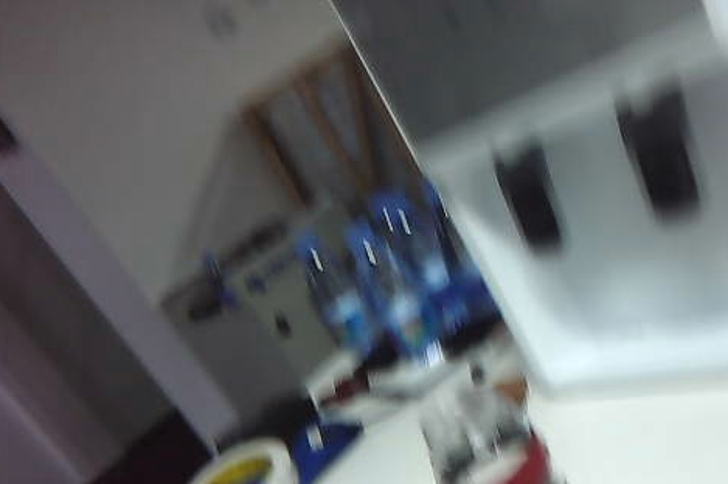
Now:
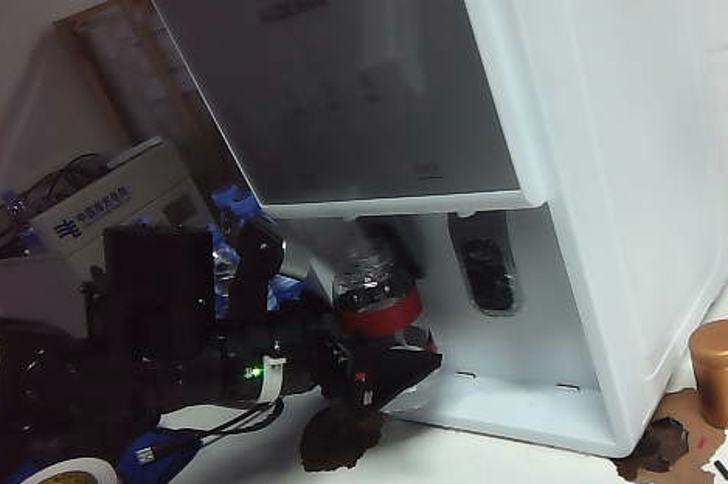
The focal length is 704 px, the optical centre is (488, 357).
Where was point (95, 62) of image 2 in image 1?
[275, 144]
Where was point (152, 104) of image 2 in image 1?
[324, 174]
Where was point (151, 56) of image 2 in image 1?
[321, 131]
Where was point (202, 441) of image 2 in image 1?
[364, 429]
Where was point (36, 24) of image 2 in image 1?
[226, 115]
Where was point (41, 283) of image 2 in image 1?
[237, 338]
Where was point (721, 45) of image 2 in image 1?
out of view
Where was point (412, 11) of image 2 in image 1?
out of view
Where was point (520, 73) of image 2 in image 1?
out of view
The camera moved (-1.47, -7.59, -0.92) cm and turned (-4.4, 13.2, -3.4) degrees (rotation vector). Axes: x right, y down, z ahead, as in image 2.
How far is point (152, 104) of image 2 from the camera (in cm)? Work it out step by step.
In image 1: (324, 174)
Lens distortion: small
With the camera's turn undone = (324, 174) rotated by (4.4, -13.2, 3.4) degrees = (148, 80)
Shift in y = 80 − 104 = -24 px
Pixels from centre = 80 − 357 = -277 px
Depth = (focal length × move down − pixels from centre × move ahead) / shift = (704 × (-7.59) − (-277) × (-0.92)) / (-24) = (-5343.36 − 254.84) / (-24) = -5598.2 / (-24) = 233.3 cm
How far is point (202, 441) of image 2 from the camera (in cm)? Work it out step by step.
In image 1: (364, 429)
Lens distortion: small
With the camera's turn undone = (364, 429) rotated by (4.4, -13.2, 3.4) degrees = (185, 365)
Shift in y = 365 − 441 = -76 px
Pixels from centre = 365 − 357 = 8 px
Depth = (focal length × move down − pixels from centre × move ahead) / shift = (704 × (-7.59) − 8 × (-0.92)) / (-76) = (-5343.36 − (-7.36)) / (-76) = -5336 / (-76) = 70.2 cm
